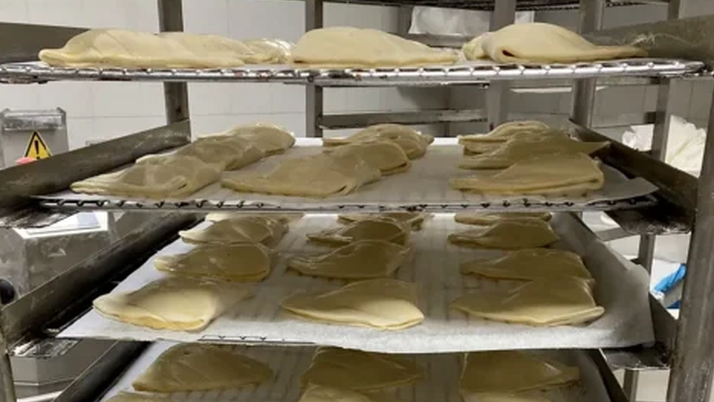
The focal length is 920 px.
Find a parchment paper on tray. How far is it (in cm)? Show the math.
Position in the image: (399, 188)
Endpoints: (37, 197), (656, 188)
Size in the image = sqrt((656 - 37)^2 + (197 - 188)^2) = 619 px
Real size ≈ 43.2 cm
Distance = focal length * real size / size in the image = 920 * 43.2 / 619 = 64.2 cm
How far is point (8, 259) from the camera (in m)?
0.863
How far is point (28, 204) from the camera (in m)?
0.577
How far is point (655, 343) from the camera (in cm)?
55.3
